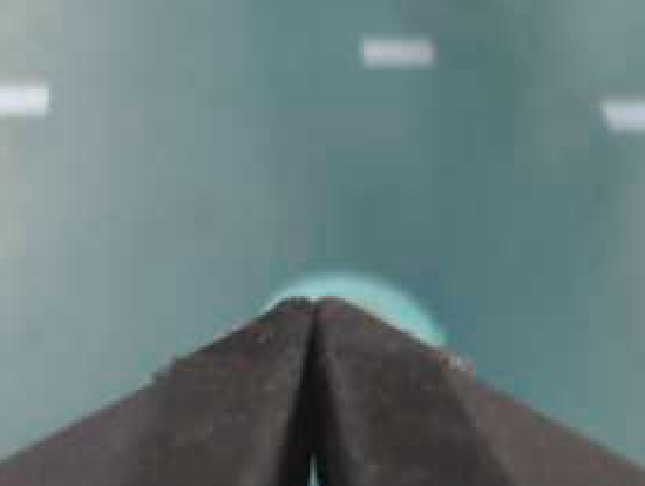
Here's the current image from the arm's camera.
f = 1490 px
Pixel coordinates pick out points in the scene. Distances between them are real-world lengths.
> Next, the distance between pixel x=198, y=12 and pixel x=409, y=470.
about 0.569 m
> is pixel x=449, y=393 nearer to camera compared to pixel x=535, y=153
yes
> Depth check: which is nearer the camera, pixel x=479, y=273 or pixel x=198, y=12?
pixel x=479, y=273
